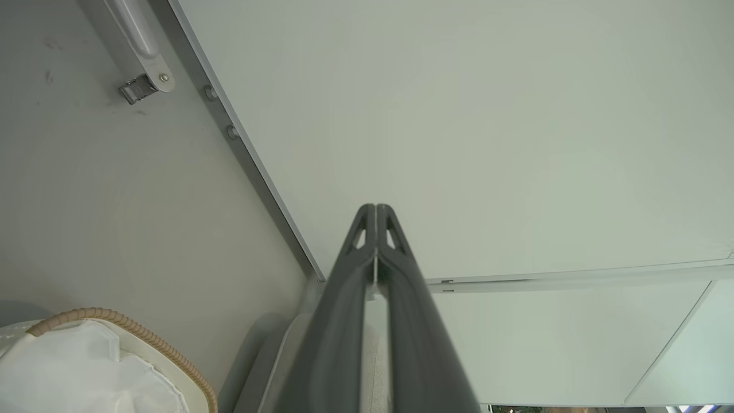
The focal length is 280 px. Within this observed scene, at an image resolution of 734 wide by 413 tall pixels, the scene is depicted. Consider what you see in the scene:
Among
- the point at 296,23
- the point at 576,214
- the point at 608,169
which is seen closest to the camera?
the point at 296,23

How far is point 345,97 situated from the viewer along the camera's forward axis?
565 mm

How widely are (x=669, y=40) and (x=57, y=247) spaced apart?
3.168 ft

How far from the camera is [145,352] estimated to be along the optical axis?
0.335 metres

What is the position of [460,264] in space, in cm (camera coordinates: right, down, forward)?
(26.4, 19.0, 79.8)

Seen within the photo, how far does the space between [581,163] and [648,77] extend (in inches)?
7.11

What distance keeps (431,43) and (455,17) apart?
0.053 meters

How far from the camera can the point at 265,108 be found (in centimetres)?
60.4

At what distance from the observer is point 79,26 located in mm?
409

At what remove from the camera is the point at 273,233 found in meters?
0.834

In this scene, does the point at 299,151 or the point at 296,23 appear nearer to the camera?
the point at 296,23

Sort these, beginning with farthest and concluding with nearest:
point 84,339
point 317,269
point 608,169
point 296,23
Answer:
point 317,269
point 608,169
point 296,23
point 84,339

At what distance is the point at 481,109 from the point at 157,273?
67.2 centimetres

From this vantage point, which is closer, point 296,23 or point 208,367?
point 296,23

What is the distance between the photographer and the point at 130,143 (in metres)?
0.474

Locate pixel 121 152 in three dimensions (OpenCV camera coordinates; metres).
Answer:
(-0.415, -0.077, 0.459)

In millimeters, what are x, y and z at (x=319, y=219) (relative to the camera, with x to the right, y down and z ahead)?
(-132, 60, 777)

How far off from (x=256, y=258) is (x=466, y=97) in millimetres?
636

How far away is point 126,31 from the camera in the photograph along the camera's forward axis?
1.342 feet

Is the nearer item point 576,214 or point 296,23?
point 296,23

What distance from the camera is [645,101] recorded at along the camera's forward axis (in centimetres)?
47.5

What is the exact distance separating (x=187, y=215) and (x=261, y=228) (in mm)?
230

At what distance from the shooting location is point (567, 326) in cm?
88.4
